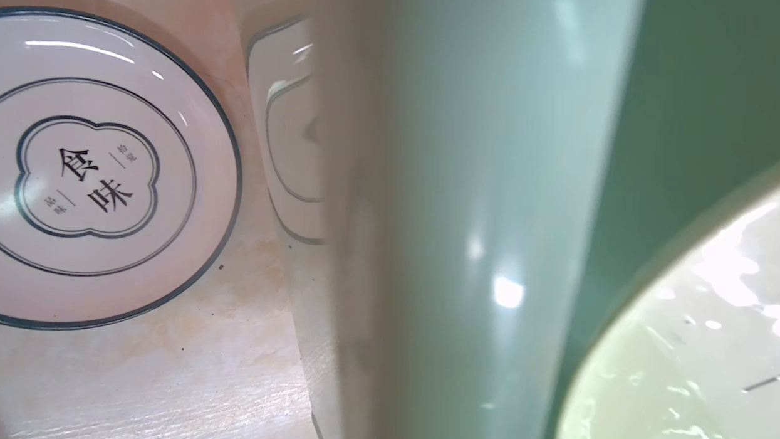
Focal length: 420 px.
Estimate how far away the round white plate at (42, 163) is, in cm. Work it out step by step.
True span: about 17.8 cm
Edges: (37, 327), (46, 9)
Span in pixels = sqrt((46 - 37)^2 + (327 - 9)^2) = 318 px
Distance from the camera = focal length * true span / span in pixels = 420 * 17.8 / 318 = 23.5 cm
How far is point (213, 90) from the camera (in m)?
0.314
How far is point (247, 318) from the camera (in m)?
0.344
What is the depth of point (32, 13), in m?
0.237
